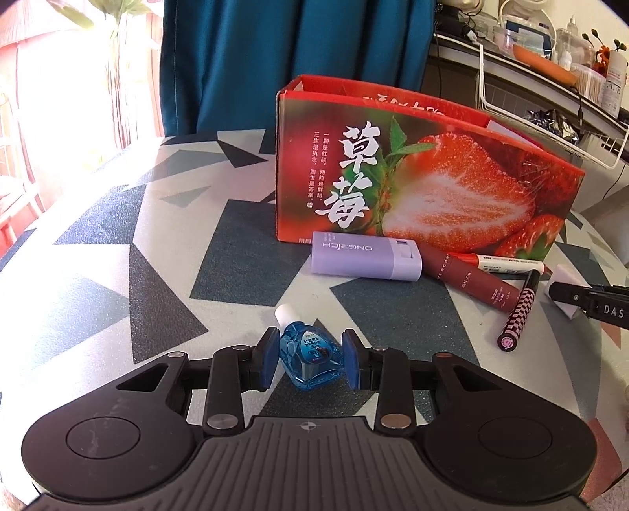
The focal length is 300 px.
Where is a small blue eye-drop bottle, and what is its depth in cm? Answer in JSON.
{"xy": [309, 360], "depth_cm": 13.4}
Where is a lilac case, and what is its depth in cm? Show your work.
Position in the image: (365, 258)
Opposite edges: (312, 251), (421, 261)
Size in the image = sqrt((421 - 312)^2 + (261 - 251)^2) = 109 px
Actual size: about 8.7 cm
Depth = focal length * actual size / size in the image = 300 * 8.7 / 109 = 23.9 cm
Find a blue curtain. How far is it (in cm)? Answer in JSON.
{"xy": [291, 54], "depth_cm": 40.0}
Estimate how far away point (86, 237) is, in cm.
24.4
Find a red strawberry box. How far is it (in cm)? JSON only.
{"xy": [425, 177], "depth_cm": 21.3}
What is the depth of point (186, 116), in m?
0.49
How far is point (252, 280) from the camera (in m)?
0.22
